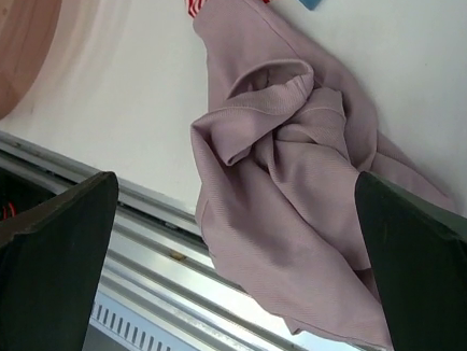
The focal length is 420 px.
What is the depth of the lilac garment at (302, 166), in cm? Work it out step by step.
True size ≈ 18.7 cm
Opposite edges: (220, 272), (362, 91)
Size in the image = √((362 − 220)² + (272 − 91)²) = 230 px
Depth = focal length × true size ÷ size in the image = 420 × 18.7 ÷ 230 = 34.1 cm
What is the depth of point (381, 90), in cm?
34.2
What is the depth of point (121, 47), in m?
0.487
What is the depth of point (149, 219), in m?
0.451
